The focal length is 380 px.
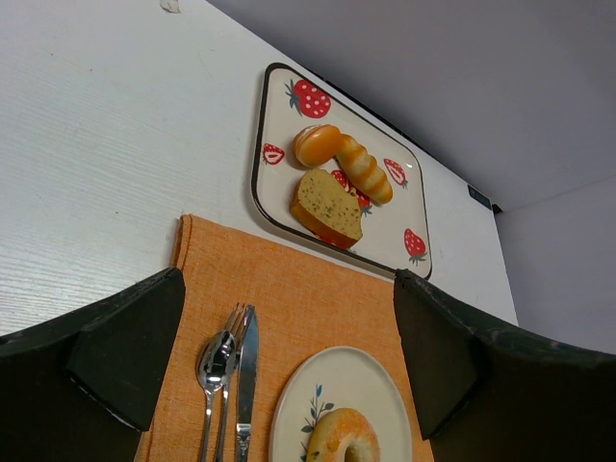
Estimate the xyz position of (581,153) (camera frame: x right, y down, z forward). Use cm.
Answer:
(57.2, -16.5, 76.0)

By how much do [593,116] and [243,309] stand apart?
0.721 metres

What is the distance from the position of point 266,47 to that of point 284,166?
0.660ft

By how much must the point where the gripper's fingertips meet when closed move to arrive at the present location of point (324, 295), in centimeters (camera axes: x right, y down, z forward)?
(3.4, 5.6, 30.6)

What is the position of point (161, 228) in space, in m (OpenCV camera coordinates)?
(-0.133, -0.006, 0.360)

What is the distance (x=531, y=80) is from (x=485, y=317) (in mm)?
693

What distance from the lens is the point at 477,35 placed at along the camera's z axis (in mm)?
571

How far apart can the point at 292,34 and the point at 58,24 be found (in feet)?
1.107

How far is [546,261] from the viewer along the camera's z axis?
0.862 metres

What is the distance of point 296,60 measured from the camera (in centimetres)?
63.8

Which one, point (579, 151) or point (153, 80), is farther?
point (579, 151)

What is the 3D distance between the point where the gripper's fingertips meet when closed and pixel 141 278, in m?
0.229

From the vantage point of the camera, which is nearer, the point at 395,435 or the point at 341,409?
the point at 341,409

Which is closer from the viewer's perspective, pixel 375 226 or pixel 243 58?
pixel 243 58

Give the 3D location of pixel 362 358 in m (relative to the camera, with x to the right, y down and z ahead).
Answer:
(0.075, 0.150, 0.456)

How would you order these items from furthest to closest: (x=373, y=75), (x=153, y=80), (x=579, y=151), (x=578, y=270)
(x=578, y=270), (x=579, y=151), (x=373, y=75), (x=153, y=80)

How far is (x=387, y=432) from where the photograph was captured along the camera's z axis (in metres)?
0.445

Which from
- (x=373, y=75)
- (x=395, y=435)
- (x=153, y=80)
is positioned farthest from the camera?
(x=373, y=75)

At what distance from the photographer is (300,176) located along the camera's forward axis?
50.9 centimetres

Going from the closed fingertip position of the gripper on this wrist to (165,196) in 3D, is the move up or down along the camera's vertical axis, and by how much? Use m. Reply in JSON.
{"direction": "up", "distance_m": 0.054}

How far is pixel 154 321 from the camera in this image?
0.387ft

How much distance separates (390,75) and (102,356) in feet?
2.225

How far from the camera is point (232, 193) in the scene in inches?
16.87

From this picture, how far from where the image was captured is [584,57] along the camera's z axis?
58.3 centimetres

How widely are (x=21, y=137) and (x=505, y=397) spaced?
0.375 meters

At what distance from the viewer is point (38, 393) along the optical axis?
6.6 centimetres

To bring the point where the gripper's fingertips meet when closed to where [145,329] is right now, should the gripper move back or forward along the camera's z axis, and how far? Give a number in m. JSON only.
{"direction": "back", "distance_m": 0.037}
